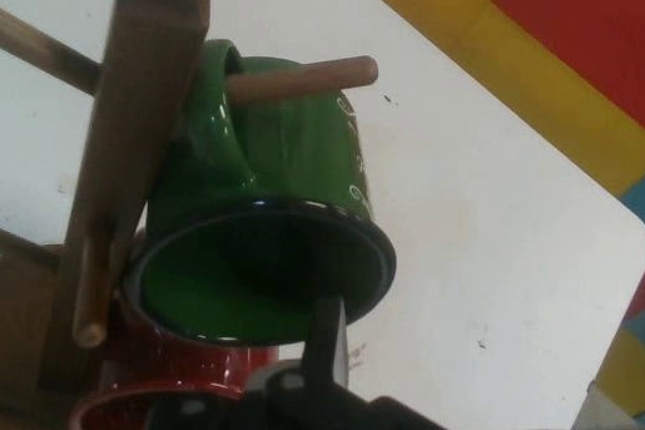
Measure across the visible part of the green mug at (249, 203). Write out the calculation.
Real size ≈ 7.9 cm
Edge pixels: (161, 175), (392, 249)
Size in the image = sqrt((392 - 161)^2 + (249 - 175)^2) = 243 px
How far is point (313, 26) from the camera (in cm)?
66.3
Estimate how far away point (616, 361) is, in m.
1.22
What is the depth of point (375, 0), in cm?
71.6
